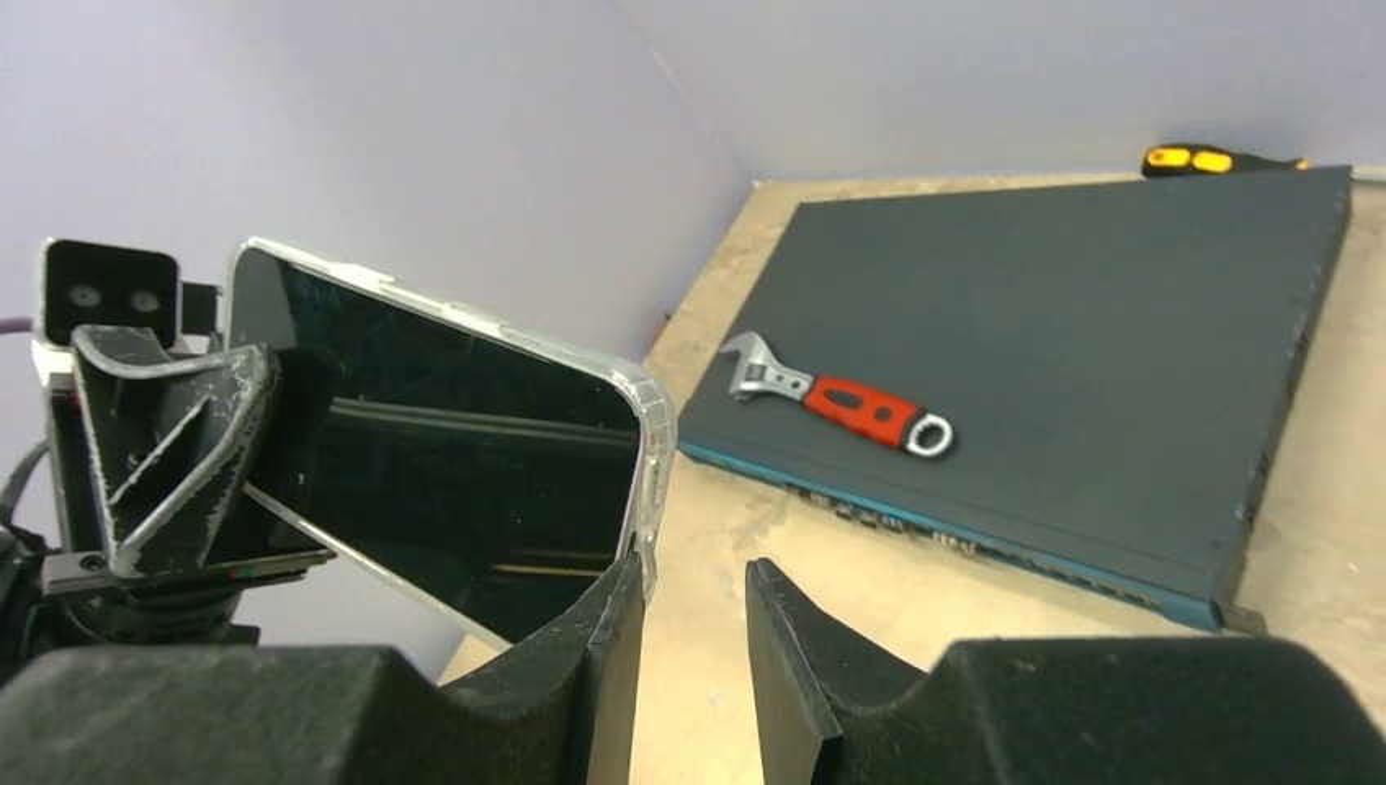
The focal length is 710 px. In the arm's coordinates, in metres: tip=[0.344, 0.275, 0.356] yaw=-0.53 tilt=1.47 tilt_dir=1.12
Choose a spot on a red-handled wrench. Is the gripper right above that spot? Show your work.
Red-handled wrench: pixel (842, 401)
Where the gripper would land: (1072, 753)
Gap right in the picture ≈ -0.096 m
Gap up in the picture ≈ 0.259 m
Picture right, in the arm's axes = (cos(yaw), sin(yaw)) = (cos(-0.53), sin(-0.53)) = (0.863, -0.506)
Picture up, in the arm's axes = (-sin(yaw), cos(yaw)) = (0.506, 0.863)
Move = gap right × picture right + gap up × picture up = -0.096 × (0.863, -0.506) + 0.259 × (0.506, 0.863) = (0.048, 0.272) m
New position = tip + move = (0.344, 0.275) + (0.048, 0.272) = (0.392, 0.547) m
Distance to move = √(0.048² + 0.272²) = 0.276 m
Lined up (within 0.02 m)? 0.276 ≥ 0.02, so no
